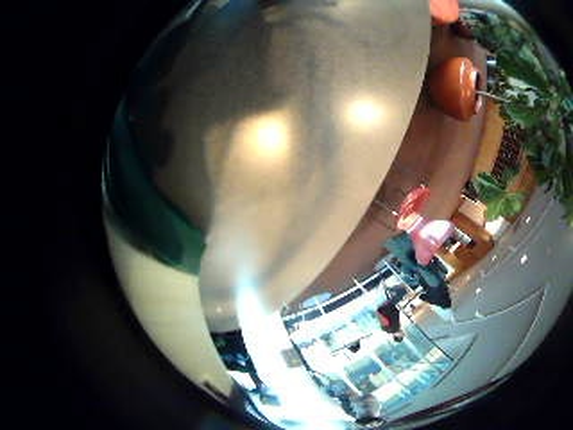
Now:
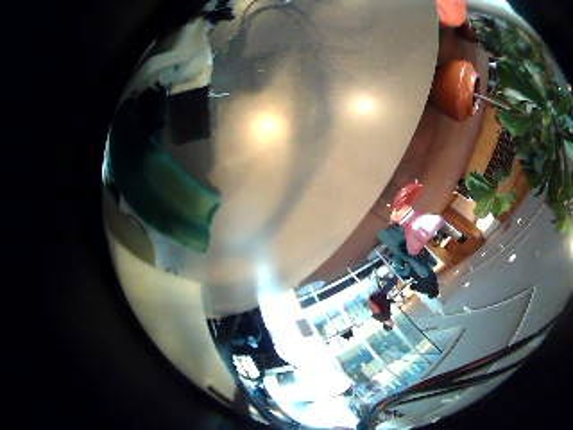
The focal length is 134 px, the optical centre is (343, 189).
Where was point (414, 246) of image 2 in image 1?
[423, 254]
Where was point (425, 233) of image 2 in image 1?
[434, 241]
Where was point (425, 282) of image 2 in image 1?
[435, 290]
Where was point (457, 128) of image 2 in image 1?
[461, 127]
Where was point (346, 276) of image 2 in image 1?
[352, 288]
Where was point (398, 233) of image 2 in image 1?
[406, 242]
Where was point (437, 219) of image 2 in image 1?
[447, 225]
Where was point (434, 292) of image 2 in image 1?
[445, 301]
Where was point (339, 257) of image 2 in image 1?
[344, 268]
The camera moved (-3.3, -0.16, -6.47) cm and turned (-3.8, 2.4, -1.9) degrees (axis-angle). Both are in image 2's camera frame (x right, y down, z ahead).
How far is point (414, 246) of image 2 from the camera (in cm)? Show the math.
Match in image 1: (423, 254)
Lens distortion: too large to triangulate
Depth ≈ 109.5 cm
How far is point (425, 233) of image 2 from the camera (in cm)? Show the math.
Match in image 1: (434, 241)
Lens distortion: too large to triangulate
Depth ≈ 110.3 cm
